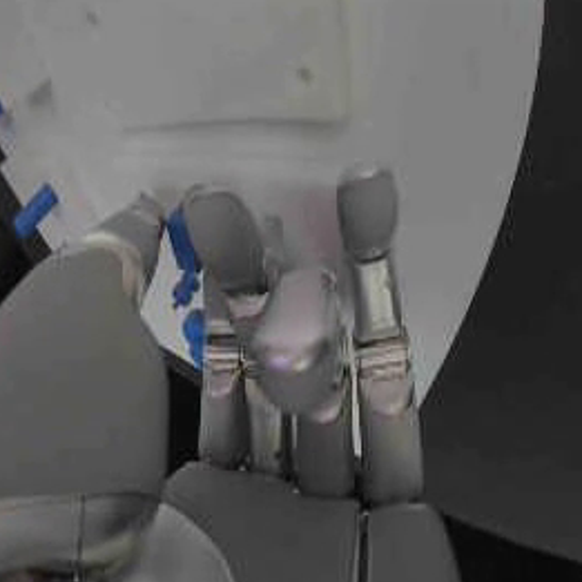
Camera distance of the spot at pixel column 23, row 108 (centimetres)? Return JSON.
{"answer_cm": 13.5}
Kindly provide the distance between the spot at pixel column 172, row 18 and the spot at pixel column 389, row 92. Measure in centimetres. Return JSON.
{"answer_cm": 6.5}
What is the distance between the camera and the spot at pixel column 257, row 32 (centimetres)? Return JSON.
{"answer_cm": 7.0}
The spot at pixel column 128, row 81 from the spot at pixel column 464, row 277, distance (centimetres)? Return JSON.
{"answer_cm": 13.5}
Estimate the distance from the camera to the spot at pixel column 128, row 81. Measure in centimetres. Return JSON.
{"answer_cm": 9.2}
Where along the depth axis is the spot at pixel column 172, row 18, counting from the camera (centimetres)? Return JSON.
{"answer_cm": 7.3}
